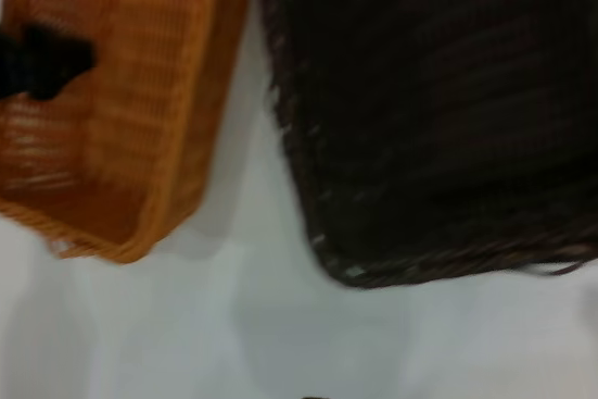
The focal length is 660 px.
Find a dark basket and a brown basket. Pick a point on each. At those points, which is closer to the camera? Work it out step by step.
Dark basket: pixel (444, 120), depth ≈ 43.1 cm
Brown basket: pixel (99, 166), depth ≈ 56.5 cm
Comparison: 43.1 < 56.5
Closer: dark basket
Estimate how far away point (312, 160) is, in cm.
40.1
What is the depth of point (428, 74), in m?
0.436
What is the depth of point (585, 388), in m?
0.399
